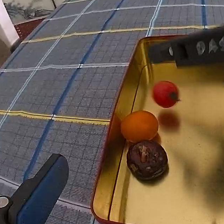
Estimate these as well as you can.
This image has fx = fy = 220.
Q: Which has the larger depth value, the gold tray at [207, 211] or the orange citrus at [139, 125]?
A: orange citrus
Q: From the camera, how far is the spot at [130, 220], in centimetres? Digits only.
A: 18.6
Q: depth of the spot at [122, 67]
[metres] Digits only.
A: 0.329
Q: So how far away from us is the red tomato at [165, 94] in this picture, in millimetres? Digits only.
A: 229
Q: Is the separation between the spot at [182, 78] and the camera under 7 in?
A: no
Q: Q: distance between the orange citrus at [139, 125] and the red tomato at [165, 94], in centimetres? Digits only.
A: 4.7
